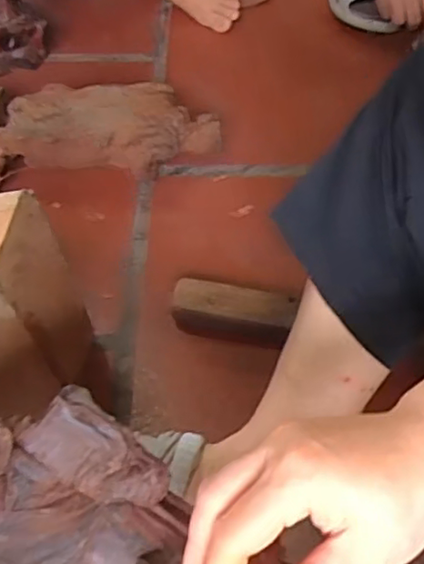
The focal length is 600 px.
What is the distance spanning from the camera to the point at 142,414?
1.940 ft

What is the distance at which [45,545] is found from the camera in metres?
0.315

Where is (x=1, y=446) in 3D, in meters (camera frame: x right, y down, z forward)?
(-0.108, 0.084, 0.310)

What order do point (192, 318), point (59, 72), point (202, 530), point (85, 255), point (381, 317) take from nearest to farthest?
point (202, 530) → point (381, 317) → point (192, 318) → point (85, 255) → point (59, 72)

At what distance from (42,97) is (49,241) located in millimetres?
317

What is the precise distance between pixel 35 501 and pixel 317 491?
145 millimetres

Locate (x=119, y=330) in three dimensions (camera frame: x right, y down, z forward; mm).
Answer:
(-100, 52, 652)

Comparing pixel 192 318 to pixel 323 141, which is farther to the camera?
pixel 323 141

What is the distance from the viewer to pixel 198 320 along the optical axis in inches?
24.85

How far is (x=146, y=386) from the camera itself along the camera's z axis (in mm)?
611

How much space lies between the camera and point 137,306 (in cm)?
66.9

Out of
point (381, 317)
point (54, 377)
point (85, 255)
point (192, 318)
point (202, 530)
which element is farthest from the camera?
point (85, 255)

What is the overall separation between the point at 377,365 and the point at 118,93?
1.575ft

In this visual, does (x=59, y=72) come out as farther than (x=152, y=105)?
Yes

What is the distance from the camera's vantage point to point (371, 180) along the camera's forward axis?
1.430 feet

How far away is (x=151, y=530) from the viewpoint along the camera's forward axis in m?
0.336

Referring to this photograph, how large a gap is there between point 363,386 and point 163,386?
0.720 ft

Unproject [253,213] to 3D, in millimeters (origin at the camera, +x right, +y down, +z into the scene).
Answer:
(51, -85, 740)

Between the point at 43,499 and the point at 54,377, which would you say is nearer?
the point at 43,499

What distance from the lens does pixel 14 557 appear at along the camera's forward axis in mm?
310

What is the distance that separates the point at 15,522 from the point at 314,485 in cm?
15.2

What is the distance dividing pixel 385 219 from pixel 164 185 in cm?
39.8

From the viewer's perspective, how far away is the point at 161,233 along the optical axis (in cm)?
72.9
